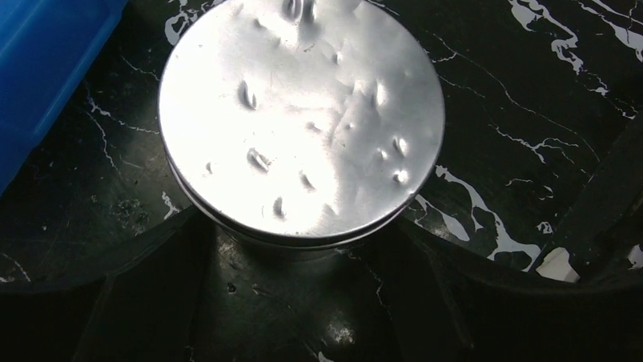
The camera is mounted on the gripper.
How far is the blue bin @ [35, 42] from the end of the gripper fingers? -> 0.115 m.
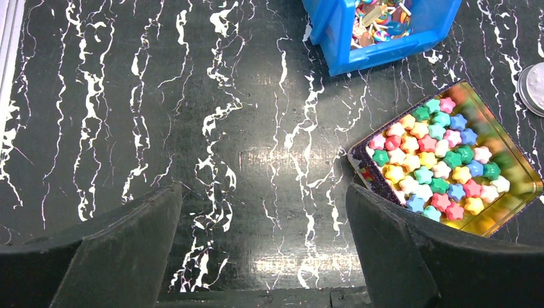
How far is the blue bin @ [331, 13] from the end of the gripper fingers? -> 0.254 m.
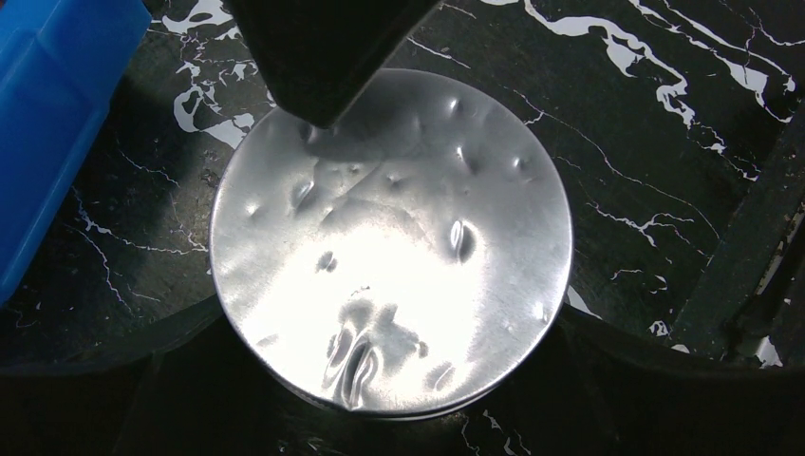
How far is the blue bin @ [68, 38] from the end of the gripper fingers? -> 0.126 m.
